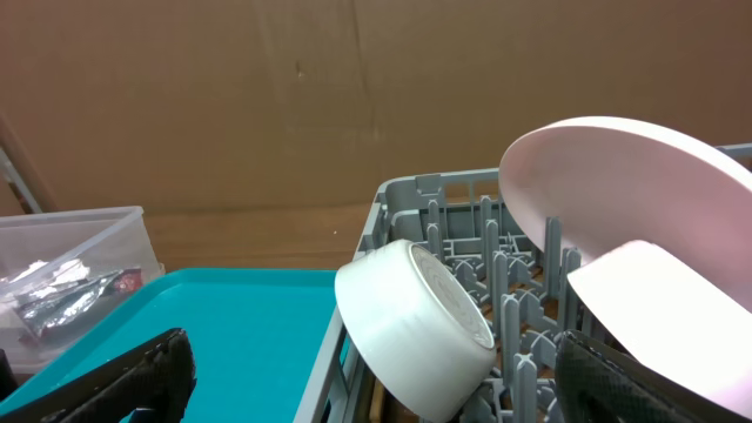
How far into the scene is the grey rack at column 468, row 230, counting from the camera? (Unit: cm) Roughly is fine. Answer: 45 centimetres
Estimate the left/right move needed to align the gripper with the grey rack. (Unit: cm) Roughly is fine. Answer: 11 centimetres right
Quick one: lateral offset from the jaws to the pale pink round bowl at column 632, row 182? (Unit: cm) Roughly is fine. Answer: 16 centimetres right
Given the gripper's current pointing direction, how far ahead of the fingertips is the pale pink round bowl? (Unit: cm) Roughly is fine. Answer: 15 centimetres
